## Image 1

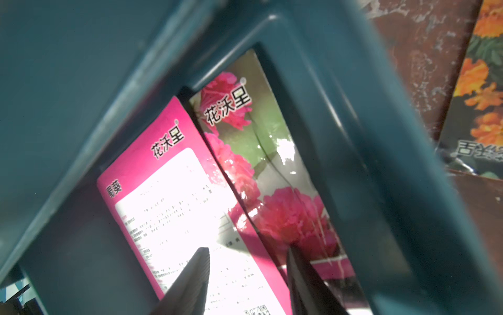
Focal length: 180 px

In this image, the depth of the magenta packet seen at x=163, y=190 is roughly 4.5in.
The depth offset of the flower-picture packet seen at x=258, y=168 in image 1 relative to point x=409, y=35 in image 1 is -1.3in.
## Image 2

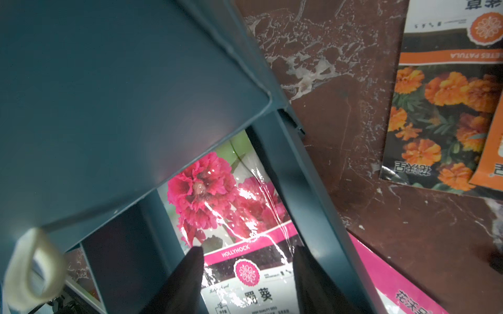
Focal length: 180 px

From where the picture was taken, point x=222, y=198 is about 6.0in away.
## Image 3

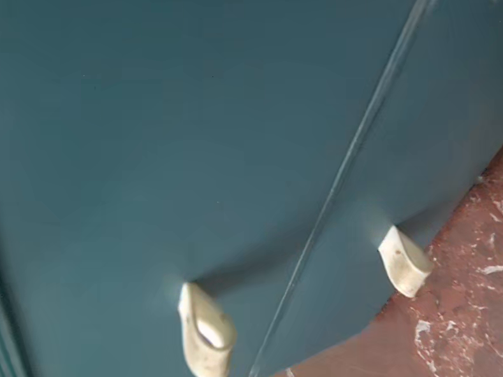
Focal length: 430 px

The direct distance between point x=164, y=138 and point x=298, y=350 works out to 5.6in.
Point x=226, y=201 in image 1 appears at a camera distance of 4.0in.
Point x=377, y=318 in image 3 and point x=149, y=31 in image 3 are 7.8in apart.
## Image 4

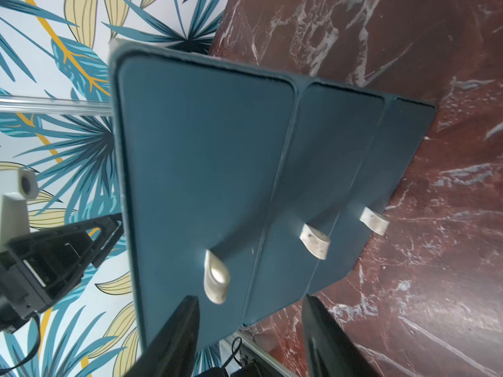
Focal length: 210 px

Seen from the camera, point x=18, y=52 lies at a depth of 19.4in.
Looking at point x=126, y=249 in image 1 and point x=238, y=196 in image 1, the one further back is point x=126, y=249 in image 1.
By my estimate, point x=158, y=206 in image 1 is 4.6in from the camera.
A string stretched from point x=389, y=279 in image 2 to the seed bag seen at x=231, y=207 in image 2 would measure 6.9in.
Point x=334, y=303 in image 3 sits 7.0in from the camera.
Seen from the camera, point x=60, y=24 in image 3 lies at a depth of 2.6in.
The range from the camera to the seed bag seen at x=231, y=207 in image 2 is 5.9in.
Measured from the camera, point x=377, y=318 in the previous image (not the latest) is 8.9in away.
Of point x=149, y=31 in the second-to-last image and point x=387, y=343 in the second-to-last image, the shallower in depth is point x=149, y=31 in the second-to-last image.
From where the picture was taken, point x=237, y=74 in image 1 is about 3.6in away.
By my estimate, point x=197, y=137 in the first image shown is 4.0in from the camera.
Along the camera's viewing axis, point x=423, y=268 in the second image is 6.6in out.
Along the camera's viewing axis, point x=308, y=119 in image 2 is 8.0in out.
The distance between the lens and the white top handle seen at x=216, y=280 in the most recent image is 4.2in.
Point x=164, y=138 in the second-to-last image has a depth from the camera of 3.3in.
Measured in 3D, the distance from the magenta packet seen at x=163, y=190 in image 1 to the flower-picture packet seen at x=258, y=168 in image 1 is 2.6in.
